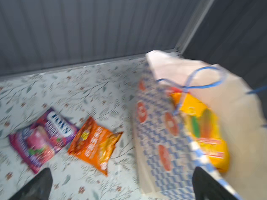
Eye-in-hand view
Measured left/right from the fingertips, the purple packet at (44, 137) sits 22.5 centimetres left.
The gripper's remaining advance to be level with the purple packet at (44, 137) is 26.3 centimetres.
